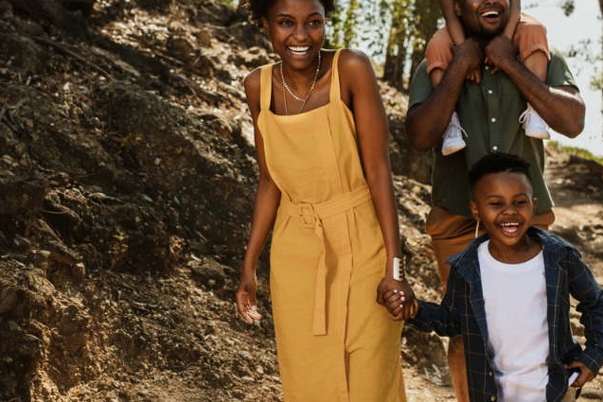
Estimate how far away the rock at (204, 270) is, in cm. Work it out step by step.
Opposite edges: (187, 264), (226, 277)
Real size ≈ 25.8 cm
Size in pixels = √((226 − 187)² + (277 − 264)²) = 41 px
Focal length ≈ 870 px
Depth = focal length × real size ÷ size in pixels = 870 × 25.8 ÷ 41 = 547.5 cm
